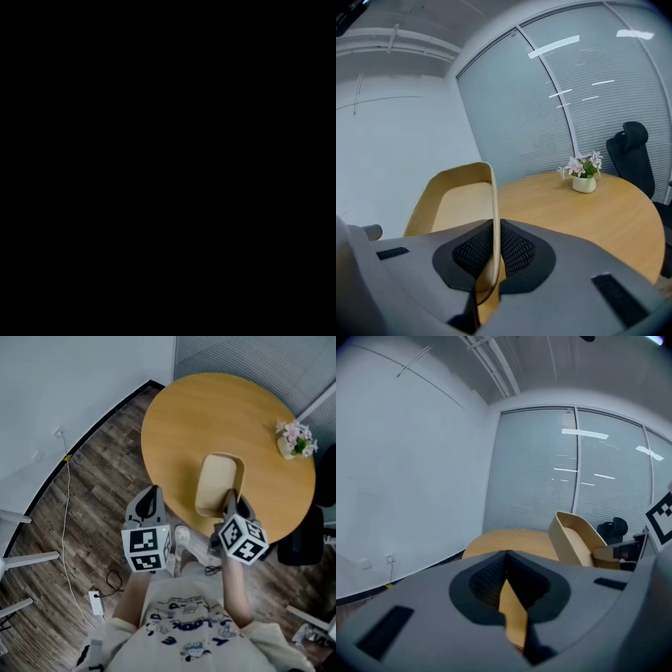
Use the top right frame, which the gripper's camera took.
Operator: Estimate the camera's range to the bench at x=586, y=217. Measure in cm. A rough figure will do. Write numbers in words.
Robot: twenty-eight centimetres
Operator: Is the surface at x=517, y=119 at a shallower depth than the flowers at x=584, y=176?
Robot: no
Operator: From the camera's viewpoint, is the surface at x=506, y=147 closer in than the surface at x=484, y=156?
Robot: yes
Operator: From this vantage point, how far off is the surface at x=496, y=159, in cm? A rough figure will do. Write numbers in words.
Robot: one hundred sixteen centimetres
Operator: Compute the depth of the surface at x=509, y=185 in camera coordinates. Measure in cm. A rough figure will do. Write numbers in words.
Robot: eighty-five centimetres
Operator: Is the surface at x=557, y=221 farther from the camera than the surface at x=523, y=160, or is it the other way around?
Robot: the surface at x=523, y=160
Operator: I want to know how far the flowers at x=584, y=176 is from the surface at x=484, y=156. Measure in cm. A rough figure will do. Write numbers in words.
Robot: one hundred six centimetres
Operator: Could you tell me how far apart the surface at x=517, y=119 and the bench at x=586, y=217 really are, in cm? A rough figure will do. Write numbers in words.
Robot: ninety-one centimetres
